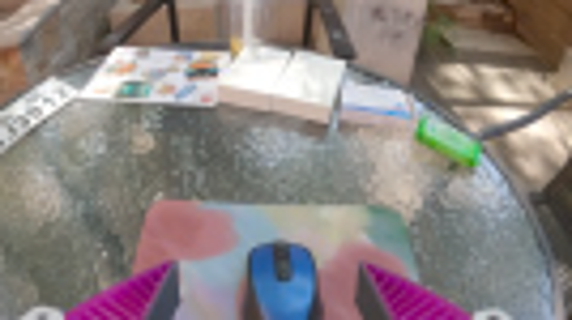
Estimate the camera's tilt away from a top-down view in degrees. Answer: 45 degrees.
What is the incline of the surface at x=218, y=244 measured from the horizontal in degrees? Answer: 1 degree.
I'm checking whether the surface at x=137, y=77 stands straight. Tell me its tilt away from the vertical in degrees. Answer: 88 degrees.
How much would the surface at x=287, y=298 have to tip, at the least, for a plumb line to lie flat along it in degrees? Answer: 86 degrees.
